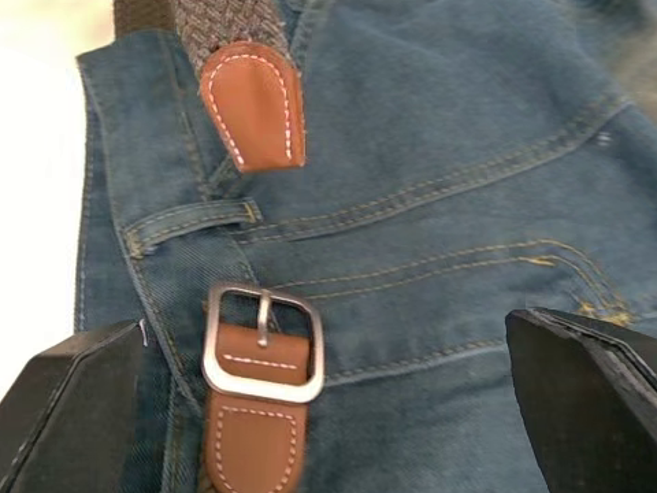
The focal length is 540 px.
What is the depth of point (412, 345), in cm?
17.8
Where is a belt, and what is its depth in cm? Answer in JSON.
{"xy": [266, 375], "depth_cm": 15.1}
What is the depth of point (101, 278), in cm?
18.4
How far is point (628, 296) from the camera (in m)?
0.19
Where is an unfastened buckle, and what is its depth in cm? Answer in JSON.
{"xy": [226, 382], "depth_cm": 14.6}
